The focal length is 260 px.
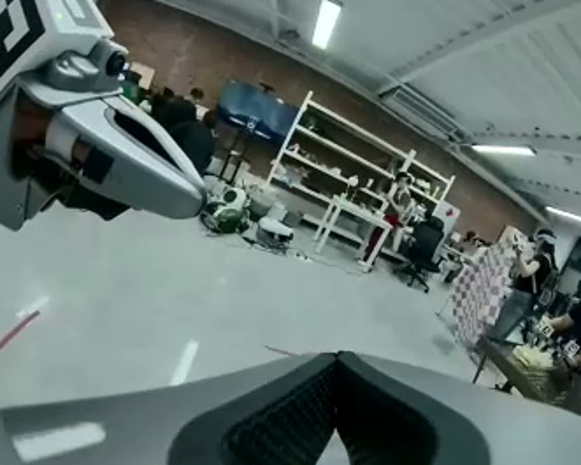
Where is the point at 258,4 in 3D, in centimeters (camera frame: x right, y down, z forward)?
(-60.5, -336.9, 323.6)

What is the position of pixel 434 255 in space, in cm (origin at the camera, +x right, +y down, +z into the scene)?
(245.9, 41.1, 411.0)

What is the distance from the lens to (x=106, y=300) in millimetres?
1346

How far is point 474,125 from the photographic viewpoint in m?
3.564

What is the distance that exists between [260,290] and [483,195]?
5223mm

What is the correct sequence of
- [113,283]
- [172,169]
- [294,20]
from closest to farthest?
[172,169]
[113,283]
[294,20]

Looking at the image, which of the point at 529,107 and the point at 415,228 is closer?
the point at 529,107

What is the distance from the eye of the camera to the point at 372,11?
231.7cm

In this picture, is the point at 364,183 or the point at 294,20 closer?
the point at 294,20

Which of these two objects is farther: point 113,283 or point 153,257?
point 153,257

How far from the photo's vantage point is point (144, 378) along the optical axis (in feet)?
3.489

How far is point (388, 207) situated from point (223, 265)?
268.0 centimetres

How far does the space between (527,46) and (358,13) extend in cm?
190.4

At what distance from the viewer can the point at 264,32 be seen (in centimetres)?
398.1

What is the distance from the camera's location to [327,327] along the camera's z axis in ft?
6.615

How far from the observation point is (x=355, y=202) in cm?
454.6

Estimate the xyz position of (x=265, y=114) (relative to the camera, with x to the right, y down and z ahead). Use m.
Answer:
(-0.436, -1.891, 4.102)

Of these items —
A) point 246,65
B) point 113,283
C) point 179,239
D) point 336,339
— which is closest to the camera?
point 113,283

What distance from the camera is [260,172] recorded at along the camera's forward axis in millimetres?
4578

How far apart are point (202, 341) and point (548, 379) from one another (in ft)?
6.296

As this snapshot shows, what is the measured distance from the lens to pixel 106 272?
153.8 cm

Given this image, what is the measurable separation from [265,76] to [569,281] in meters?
7.351

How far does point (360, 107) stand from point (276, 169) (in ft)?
6.304
